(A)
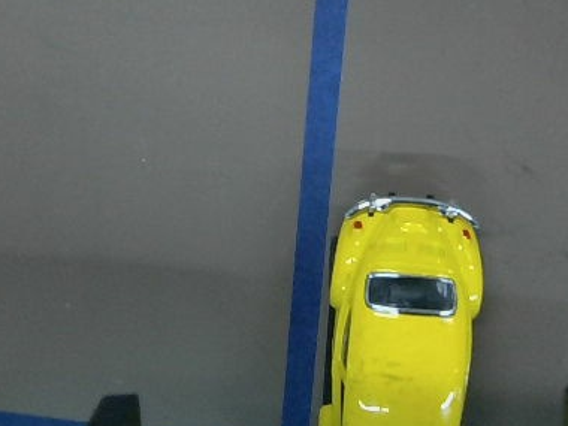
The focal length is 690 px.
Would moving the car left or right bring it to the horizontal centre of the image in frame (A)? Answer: left
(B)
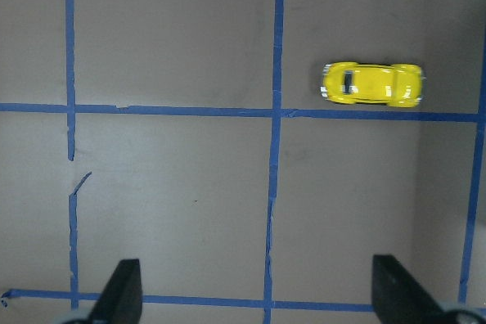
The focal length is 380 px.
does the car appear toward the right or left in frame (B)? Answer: right
